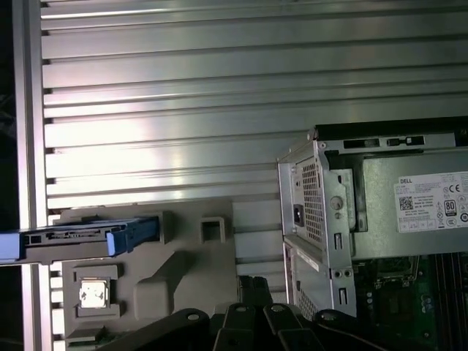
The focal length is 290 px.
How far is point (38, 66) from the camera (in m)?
0.377
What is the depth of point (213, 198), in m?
0.374
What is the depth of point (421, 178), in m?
0.220
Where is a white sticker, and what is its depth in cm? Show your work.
Location: (431, 202)
Edges: (430, 175), (435, 229)
Size in pixels = √((435 - 430)² + (229 - 175)²) = 54 px
True size ≈ 4.2 cm
Depth = focal length × true size / size in pixels = 290 × 4.2 / 54 = 22.6 cm
